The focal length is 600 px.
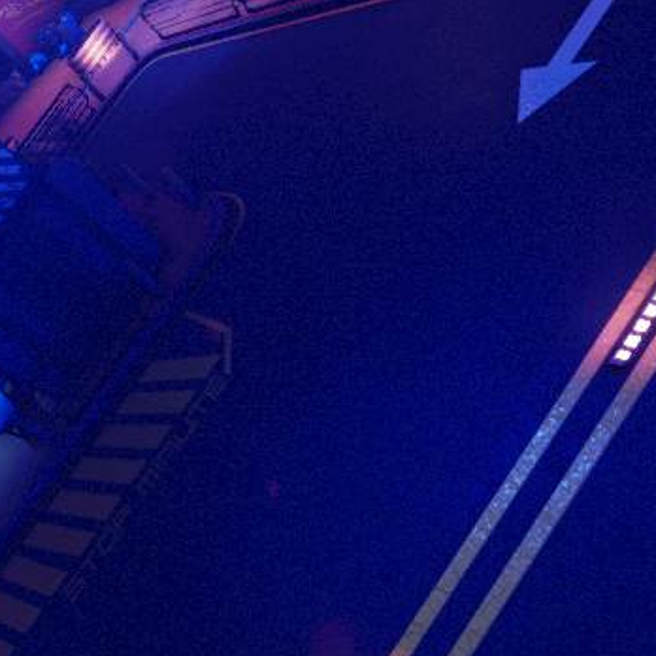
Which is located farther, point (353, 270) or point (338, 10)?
point (338, 10)

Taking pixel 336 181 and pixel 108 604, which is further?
pixel 336 181

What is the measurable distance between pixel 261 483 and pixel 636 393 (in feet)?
14.8

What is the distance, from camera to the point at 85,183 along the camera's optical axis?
37.6 feet

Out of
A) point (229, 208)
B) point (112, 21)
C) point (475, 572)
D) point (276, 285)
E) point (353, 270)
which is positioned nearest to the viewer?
point (475, 572)

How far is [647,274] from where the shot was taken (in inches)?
277

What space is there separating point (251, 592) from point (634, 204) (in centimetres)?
637

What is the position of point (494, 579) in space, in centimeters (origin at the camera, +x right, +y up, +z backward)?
(159, -246, -579)

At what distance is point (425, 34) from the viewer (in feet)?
41.0

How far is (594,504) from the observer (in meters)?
5.80

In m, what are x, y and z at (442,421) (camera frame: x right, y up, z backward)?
(1.29, -1.13, -7.18)

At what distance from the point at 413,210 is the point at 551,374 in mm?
3790

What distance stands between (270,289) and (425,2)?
6.75 m

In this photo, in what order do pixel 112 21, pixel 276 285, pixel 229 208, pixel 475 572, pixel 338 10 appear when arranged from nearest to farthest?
pixel 475 572
pixel 276 285
pixel 229 208
pixel 338 10
pixel 112 21

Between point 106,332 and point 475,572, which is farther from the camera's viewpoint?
point 106,332

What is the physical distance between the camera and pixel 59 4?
32805 mm

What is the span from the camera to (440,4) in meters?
12.8

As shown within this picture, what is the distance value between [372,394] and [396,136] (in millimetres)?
5130

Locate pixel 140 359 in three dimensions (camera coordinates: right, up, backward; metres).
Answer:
(-3.68, -0.63, -11.43)

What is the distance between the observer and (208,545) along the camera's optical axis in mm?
7836

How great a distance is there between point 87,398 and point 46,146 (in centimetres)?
1388

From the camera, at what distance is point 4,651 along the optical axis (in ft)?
28.5

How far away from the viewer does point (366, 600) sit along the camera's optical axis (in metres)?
6.27
